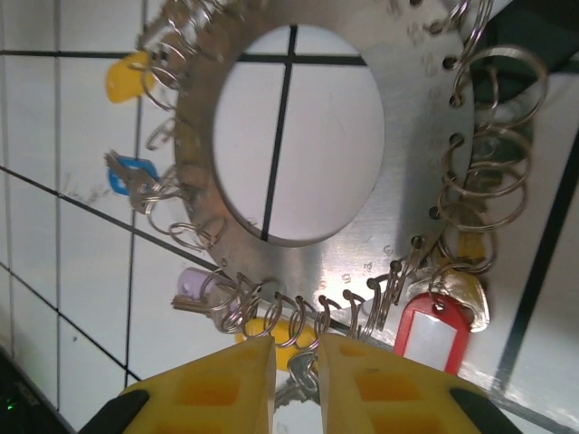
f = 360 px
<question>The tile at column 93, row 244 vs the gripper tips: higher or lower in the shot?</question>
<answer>higher</answer>
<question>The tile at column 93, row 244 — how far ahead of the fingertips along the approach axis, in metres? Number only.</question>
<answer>0.146</answer>
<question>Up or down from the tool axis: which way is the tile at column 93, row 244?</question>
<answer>down</answer>
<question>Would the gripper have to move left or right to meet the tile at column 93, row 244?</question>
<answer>left</answer>
